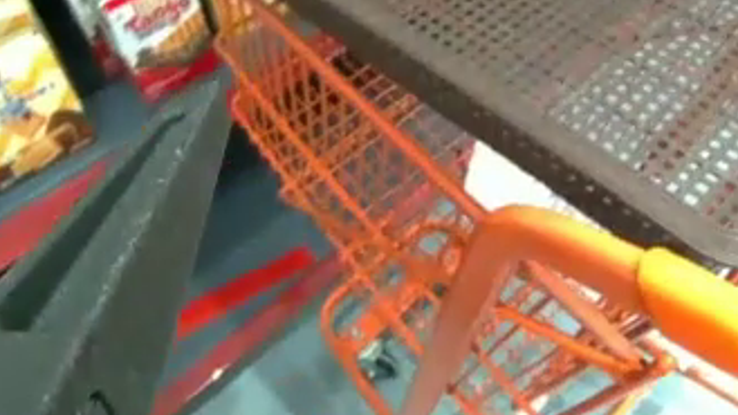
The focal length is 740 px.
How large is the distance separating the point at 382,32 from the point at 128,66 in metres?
0.510

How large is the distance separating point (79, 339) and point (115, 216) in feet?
0.070

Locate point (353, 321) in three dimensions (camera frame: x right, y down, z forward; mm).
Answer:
(-20, 169, 1141)

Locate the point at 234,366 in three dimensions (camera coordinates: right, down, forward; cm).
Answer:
(-18.6, 22.3, 110.6)

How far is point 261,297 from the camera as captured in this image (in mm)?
1121

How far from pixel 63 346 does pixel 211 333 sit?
1050 millimetres

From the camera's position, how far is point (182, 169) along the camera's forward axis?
10.8 cm

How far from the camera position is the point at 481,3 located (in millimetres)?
495

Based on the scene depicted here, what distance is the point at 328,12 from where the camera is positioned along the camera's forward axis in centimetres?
41.5

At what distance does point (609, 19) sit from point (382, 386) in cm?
71.8

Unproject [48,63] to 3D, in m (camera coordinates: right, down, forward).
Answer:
(-0.307, -0.141, 0.743)

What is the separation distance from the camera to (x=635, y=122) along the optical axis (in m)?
0.411

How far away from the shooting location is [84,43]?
87.3cm

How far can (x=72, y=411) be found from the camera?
0.255 ft

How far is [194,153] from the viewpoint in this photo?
0.112 meters

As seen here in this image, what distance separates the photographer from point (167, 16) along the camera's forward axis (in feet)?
2.641
